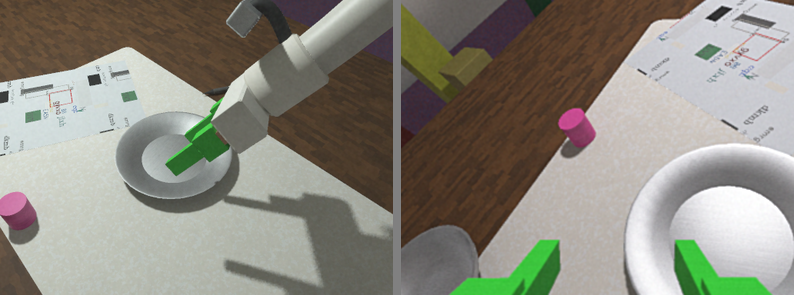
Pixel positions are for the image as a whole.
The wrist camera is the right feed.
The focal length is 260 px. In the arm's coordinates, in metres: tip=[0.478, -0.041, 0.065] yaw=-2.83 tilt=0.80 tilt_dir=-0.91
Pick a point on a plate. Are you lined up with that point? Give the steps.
Plate: at (747, 233)
Going straight down, the gripper lands at: (651, 280)
Offset right in the image: about 0.084 m
Offset up in the image: about 0.035 m
Image right, in the arm's axes = (cos(yaw), sin(yaw)) = (cos(-2.83), sin(-2.83)) = (-0.952, -0.307)
Image up, in the arm's axes = (-sin(yaw), cos(yaw)) = (0.307, -0.952)
Move = offset right * image right + offset up * image up = 0.084 * (-0.952, -0.307) + 0.035 * (0.307, -0.952) = (-0.069, -0.059) m
Target = tip + move = (0.478, -0.041) + (-0.069, -0.059) = (0.409, -0.100) m
Length of the move = sqrt((-0.069)^2 + (-0.059)^2) = 0.091 m
Lined up (within 0.02 m)? 0.091 >= 0.02, so no
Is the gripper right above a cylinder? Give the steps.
Cylinder: at (577, 128)
Going straight down, the gripper lands at: (651, 280)
Offset right in the image: about -0.081 m
Offset up in the image: about 0.186 m
Image right, in the arm's axes = (cos(yaw), sin(yaw)) = (cos(-2.83), sin(-2.83)) = (-0.952, -0.307)
Image up, in the arm's axes = (-sin(yaw), cos(yaw)) = (0.307, -0.952)
Move = offset right * image right + offset up * image up = -0.081 * (-0.952, -0.307) + 0.186 * (0.307, -0.952) = (0.134, -0.152) m
Target = tip + move = (0.478, -0.041) + (0.134, -0.152) = (0.612, -0.193) m
Length of the move = sqrt(0.134^2 + (-0.152)^2) = 0.203 m
Lined up (within 0.02 m)? 0.203 >= 0.02, so no
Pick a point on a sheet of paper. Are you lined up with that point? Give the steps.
Sheet of paper: at (771, 65)
Going straight down, the gripper lands at: (651, 280)
Offset right in the image: about 0.163 m
Offset up in the image: about 0.244 m
Image right, in the arm's axes = (cos(yaw), sin(yaw)) = (cos(-2.83), sin(-2.83)) = (-0.952, -0.307)
Image up, in the arm's axes = (-sin(yaw), cos(yaw)) = (0.307, -0.952)
Move = offset right * image right + offset up * image up = 0.163 * (-0.952, -0.307) + 0.244 * (0.307, -0.952) = (-0.080, -0.282) m
Target = tip + move = (0.478, -0.041) + (-0.080, -0.282) = (0.398, -0.323) m
Length of the move = sqrt((-0.080)^2 + (-0.282)^2) = 0.293 m
Lined up (within 0.02 m)? 0.293 >= 0.02, so no
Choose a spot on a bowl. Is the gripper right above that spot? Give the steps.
Bowl: at (418, 279)
Going straight down, the gripper lands at: (651, 280)
Offset right in the image: about -0.294 m
Offset up in the image: about 0.024 m
Image right, in the arm's axes = (cos(yaw), sin(yaw)) = (cos(-2.83), sin(-2.83)) = (-0.952, -0.307)
Image up, in the arm's axes = (-sin(yaw), cos(yaw)) = (0.307, -0.952)
Move = offset right * image right + offset up * image up = -0.294 * (-0.952, -0.307) + 0.024 * (0.307, -0.952) = (0.287, 0.067) m
Target = tip + move = (0.478, -0.041) + (0.287, 0.067) = (0.765, 0.026) m
Length of the move = sqrt(0.287^2 + 0.067^2) = 0.295 m
Lined up (within 0.02 m)? 0.295 >= 0.02, so no
